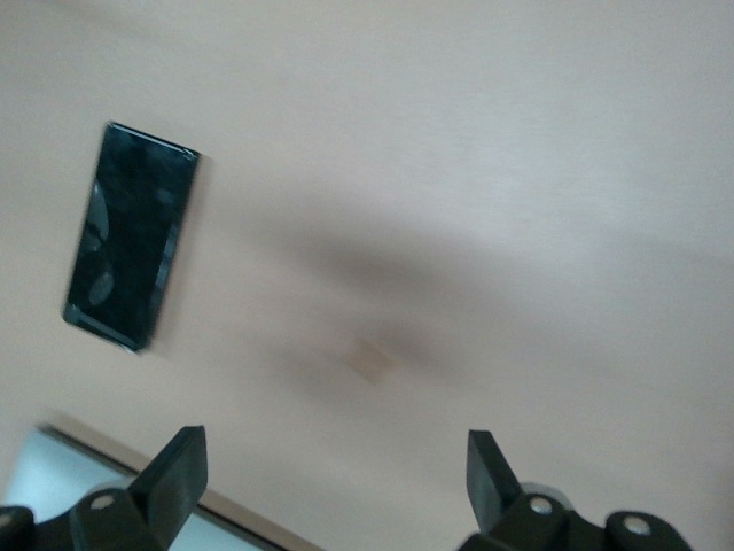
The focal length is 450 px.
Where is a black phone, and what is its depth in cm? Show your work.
Position in the image: (143, 177)
Endpoints: (101, 336), (153, 136)
Size in the image = √((153 − 101)² + (336 − 136)²) = 207 px
True size ≈ 16.0 cm
Depth = focal length × true size ÷ size in the image = 450 × 16.0 ÷ 207 = 34.8 cm
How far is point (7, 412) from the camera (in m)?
0.377
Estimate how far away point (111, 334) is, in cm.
34.4
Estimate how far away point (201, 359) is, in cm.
33.9
